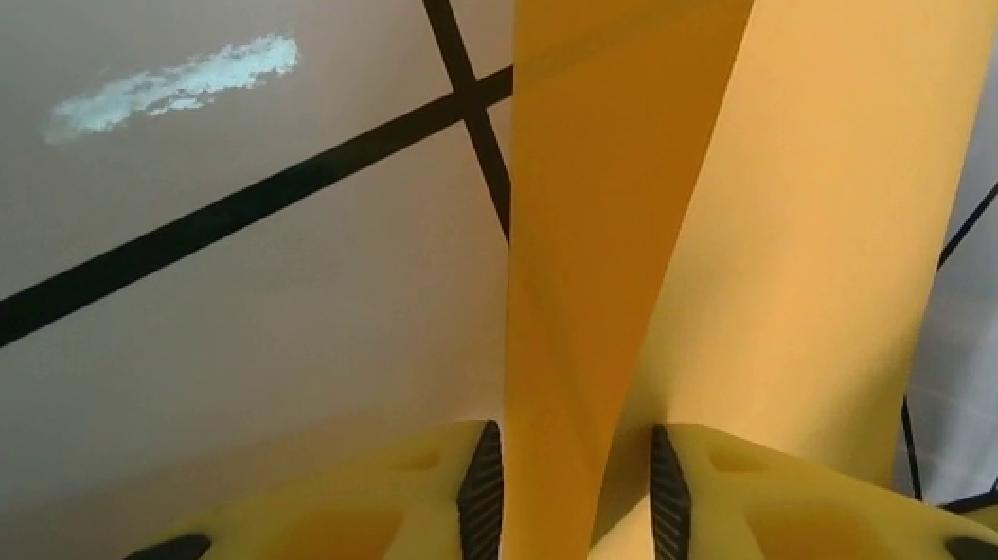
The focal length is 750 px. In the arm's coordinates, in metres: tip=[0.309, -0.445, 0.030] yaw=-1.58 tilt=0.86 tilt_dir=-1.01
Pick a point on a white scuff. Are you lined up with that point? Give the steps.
White scuff: at (173, 86)
Where the gripper would land if lowered straight down: (570, 453)
Error right in the image ≈ -0.040 m
Error up in the image ≈ 0.046 m
Image right, in the arm's axes = (cos(yaw), sin(yaw)) = (cos(-1.58), sin(-1.58)) = (-0.009, -1.000)
Image up, in the arm's axes = (-sin(yaw), cos(yaw)) = (1.000, -0.009)
Move = error right × image right + error up × image up = -0.040 × (-0.009, -1.000) + 0.046 × (1.000, -0.009) = (0.046, 0.040) m
New position = tip + move = (0.309, -0.445) + (0.046, 0.040) = (0.355, -0.405) m
Length of the move = √(0.046² + 0.040²) = 0.061 m
Lined up (within 0.02 m)? 0.061 ≥ 0.02, so no
